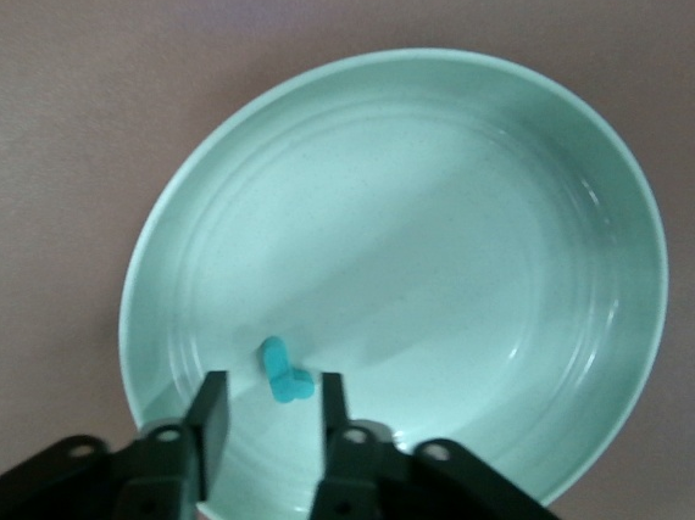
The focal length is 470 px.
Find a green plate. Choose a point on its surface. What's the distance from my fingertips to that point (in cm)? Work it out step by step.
Where the fingertips would meet: pixel (276, 401), depth ≈ 16.4 cm
Green plate: pixel (424, 216), depth ≈ 18.0 cm
Ahead = object depth - fingertip depth = 18.0 - 16.4 = 1.6 cm
Right of the fingertips ≈ 5.5 cm
Down from the fingertips ≈ -6.5 cm
Straight-line distance = √(ahead² + right² + down²) = √(1.6² + 5.5² + (-6.5)²) = 8.7 cm
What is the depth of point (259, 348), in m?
0.185
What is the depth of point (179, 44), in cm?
15.9
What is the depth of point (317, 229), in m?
0.176
